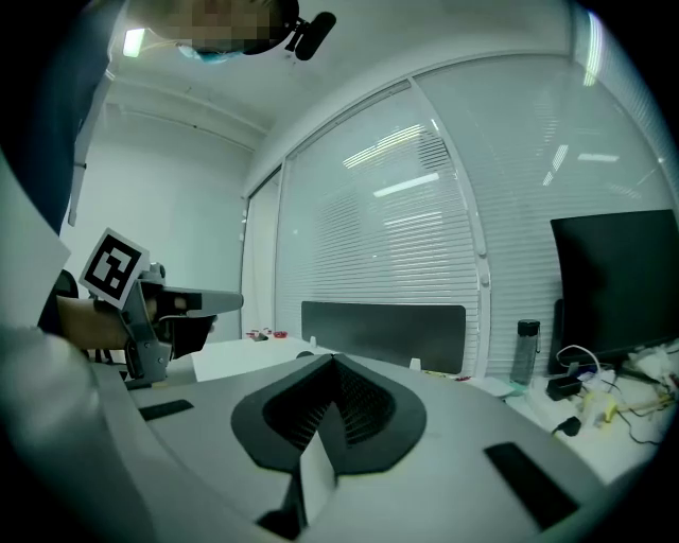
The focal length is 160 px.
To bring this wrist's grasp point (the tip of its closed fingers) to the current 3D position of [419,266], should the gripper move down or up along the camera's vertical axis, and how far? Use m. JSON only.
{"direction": "up", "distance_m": 0.088}

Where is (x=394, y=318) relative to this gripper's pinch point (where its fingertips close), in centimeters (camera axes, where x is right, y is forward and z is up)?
(23.1, 47.4, -11.0)

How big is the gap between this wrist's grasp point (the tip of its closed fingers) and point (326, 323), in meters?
0.724

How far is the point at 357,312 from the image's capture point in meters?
0.690

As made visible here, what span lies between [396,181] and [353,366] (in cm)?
79.3

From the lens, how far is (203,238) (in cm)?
152.2

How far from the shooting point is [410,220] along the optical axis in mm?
607

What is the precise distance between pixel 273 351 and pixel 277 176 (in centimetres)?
179.4

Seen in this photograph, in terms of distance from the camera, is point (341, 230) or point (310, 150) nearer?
point (341, 230)

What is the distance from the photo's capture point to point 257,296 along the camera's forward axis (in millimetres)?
1698

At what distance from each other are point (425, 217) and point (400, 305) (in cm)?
36.1

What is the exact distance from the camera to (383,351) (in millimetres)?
597

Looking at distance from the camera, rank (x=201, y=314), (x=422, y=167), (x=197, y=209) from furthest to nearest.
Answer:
(x=197, y=209) > (x=422, y=167) > (x=201, y=314)

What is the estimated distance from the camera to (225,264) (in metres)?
1.727

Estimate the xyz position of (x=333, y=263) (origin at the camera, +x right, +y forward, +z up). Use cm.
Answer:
(-0.9, 85.3, 6.6)

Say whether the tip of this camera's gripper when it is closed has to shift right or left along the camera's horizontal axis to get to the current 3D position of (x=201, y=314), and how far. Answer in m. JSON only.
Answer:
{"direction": "left", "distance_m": 0.144}

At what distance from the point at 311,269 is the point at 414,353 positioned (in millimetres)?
698

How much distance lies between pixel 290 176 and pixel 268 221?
59.3cm

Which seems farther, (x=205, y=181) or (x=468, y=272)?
(x=205, y=181)

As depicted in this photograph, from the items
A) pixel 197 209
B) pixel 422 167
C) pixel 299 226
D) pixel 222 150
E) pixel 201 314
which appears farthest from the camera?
pixel 222 150

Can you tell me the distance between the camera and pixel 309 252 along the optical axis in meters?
0.988

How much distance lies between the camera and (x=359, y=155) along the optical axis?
799 mm

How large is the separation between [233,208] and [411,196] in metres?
2.109

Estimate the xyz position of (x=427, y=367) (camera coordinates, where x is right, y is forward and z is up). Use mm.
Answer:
(328, 482, -327)

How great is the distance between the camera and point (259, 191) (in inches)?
74.11

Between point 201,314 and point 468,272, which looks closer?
point 201,314

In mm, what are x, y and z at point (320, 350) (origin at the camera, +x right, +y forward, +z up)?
(-72, 765, -376)
